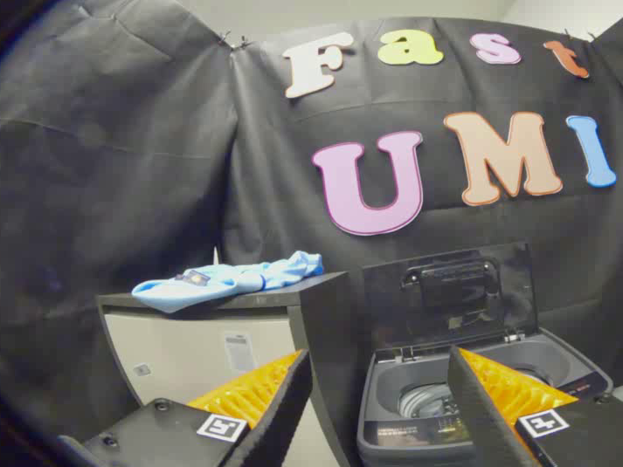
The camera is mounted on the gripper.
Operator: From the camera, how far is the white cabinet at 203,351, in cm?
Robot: approximately 33.0 cm
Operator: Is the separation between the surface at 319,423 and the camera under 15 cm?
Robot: no
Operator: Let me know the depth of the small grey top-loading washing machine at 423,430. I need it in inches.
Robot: approximately 10.5 in
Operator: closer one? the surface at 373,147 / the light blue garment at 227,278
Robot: the light blue garment at 227,278
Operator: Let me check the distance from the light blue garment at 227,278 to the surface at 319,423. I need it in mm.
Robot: approximately 235 mm
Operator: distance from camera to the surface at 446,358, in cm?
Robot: approximately 46.0 cm
